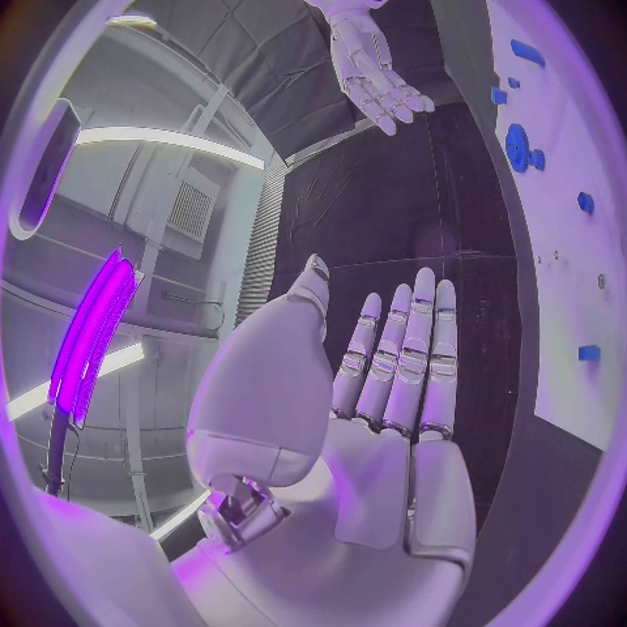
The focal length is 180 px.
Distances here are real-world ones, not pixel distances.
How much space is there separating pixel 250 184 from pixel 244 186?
0.397 feet

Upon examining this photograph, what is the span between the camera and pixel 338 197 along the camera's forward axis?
3.077 feet

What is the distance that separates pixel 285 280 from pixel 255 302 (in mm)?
334

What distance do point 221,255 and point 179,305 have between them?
2.220 feet

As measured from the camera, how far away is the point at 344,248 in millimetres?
880

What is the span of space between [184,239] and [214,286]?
552 millimetres

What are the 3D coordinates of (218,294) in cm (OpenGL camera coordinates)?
(-100.9, 17.6, -166.1)

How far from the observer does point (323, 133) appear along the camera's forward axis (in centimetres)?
100.7

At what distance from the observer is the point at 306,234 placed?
1060 millimetres

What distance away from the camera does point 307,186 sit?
111.4 cm

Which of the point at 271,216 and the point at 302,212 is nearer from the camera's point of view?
the point at 302,212

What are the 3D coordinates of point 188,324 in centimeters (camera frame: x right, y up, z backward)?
(-139.3, -7.7, -163.6)

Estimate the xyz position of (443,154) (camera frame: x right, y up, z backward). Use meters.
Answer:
(0.614, 0.624, -0.591)

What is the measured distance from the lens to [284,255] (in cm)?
116.4

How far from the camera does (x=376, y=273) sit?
76.1cm

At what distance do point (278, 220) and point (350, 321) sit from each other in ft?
2.900

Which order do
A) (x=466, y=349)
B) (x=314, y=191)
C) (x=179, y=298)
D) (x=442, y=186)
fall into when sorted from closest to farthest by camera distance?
(x=466, y=349), (x=442, y=186), (x=314, y=191), (x=179, y=298)

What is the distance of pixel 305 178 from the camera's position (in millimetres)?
1143

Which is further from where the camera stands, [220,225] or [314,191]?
[220,225]

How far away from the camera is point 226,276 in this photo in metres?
1.633

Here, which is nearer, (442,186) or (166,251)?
(442,186)

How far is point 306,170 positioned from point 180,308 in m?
1.767

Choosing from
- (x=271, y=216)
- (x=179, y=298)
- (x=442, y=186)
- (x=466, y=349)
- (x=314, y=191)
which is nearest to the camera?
(x=466, y=349)
